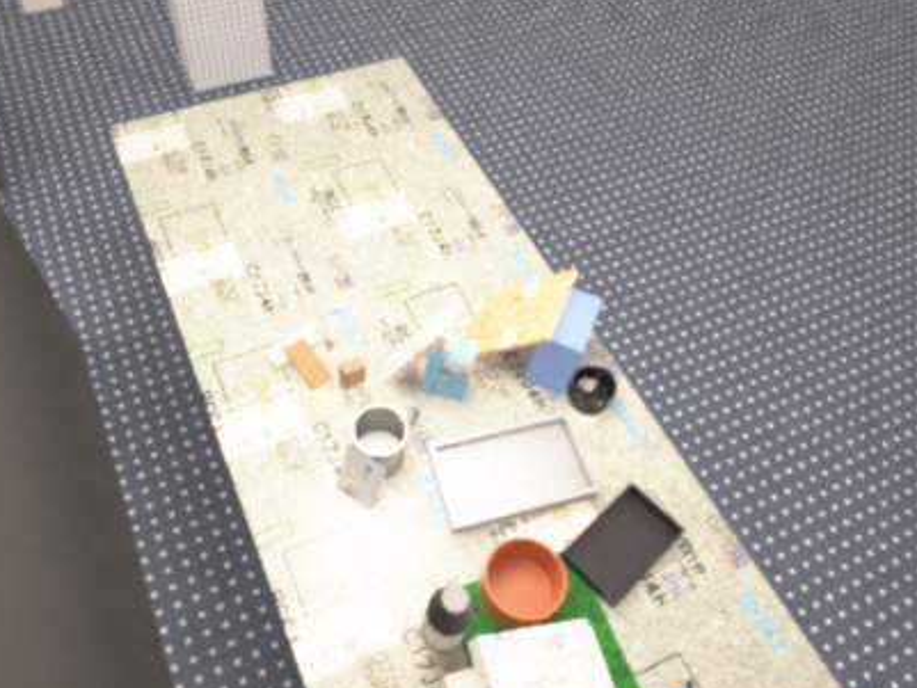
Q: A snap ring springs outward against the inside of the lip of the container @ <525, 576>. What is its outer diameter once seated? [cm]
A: 10.2
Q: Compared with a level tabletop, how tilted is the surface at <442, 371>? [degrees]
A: 89
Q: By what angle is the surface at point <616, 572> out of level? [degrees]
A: 1
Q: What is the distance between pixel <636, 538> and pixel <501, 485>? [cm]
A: 20.7
